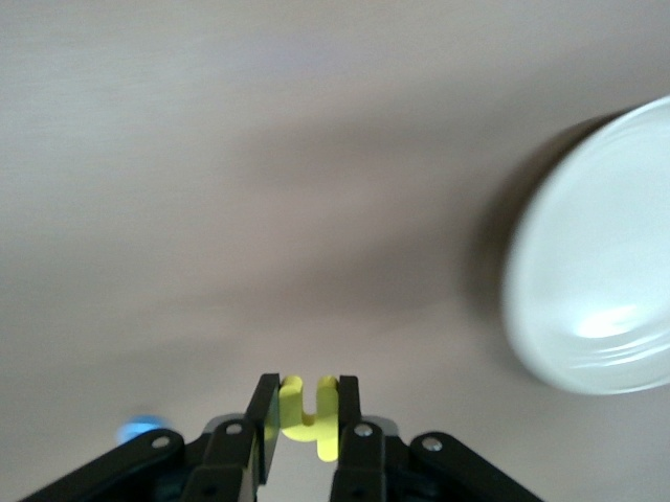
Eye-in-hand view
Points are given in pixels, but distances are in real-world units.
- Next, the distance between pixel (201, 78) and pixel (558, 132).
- 205 mm
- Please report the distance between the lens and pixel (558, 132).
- 240 mm
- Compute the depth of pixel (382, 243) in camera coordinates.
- 250 mm
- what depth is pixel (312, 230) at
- 241 mm
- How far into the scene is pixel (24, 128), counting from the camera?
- 205 mm
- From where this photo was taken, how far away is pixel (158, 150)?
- 216 mm
